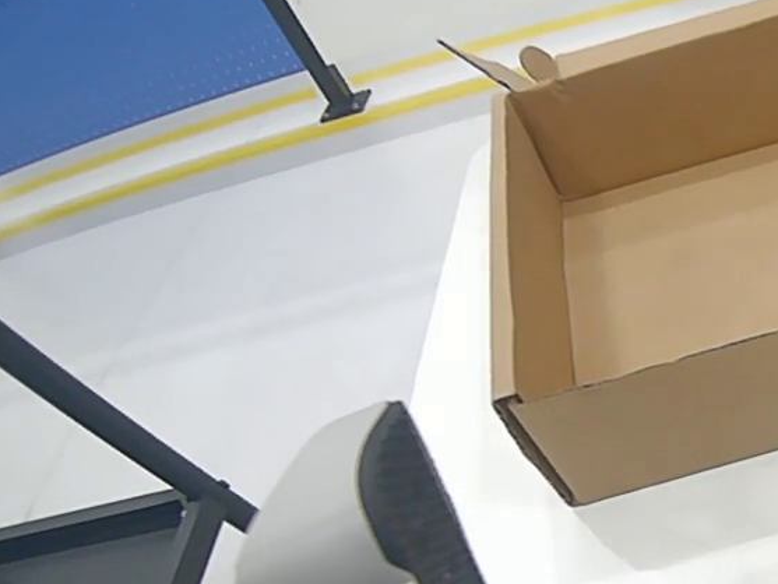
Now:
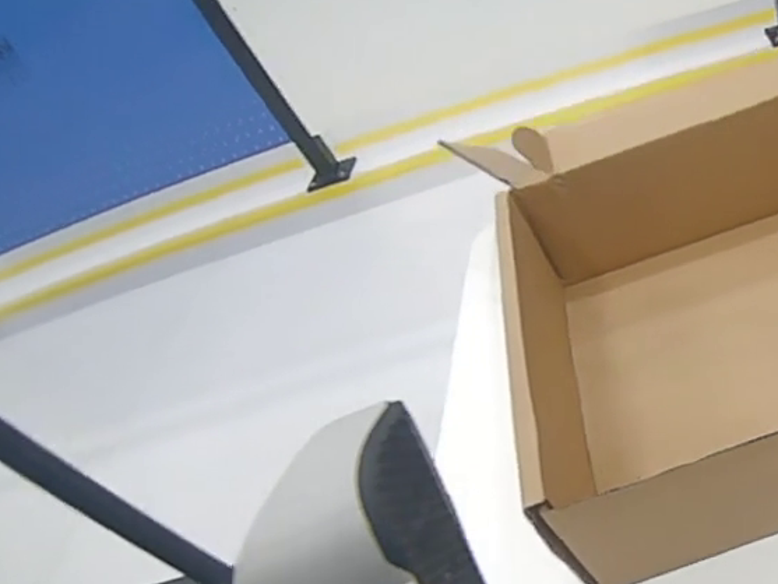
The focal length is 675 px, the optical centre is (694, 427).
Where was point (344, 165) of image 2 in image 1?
[358, 97]
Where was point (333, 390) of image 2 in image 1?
[330, 321]
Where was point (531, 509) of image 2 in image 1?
[500, 402]
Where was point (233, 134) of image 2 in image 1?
[248, 60]
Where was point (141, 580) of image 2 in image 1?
[131, 490]
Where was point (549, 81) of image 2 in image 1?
[572, 22]
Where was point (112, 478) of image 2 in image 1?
[113, 400]
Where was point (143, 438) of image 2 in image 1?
[145, 361]
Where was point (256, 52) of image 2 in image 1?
out of view
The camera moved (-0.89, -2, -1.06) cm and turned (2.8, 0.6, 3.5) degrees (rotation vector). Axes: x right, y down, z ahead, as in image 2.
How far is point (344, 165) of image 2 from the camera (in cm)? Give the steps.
Same point in image 1: (358, 97)
Lens distortion: too large to triangulate
Estimated depth ≈ 168.6 cm
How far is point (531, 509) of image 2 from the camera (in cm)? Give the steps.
Same point in image 1: (500, 402)
Lens distortion: small
Corrected for the turn = (500, 402) rotated by (-2.8, -0.6, -3.5) degrees = (492, 447)
Disparity in y = 447 − 509 = -62 px
Pixels from centre = 447 − 427 = 20 px
Depth = (focal length × move down − pixels from centre × move ahead) / disparity = (675 × (-2) − 20 × (-1.06)) / (-62) = (-1350 − (-21.2)) / (-62) = -1328.8 / (-62) = 21.4 cm
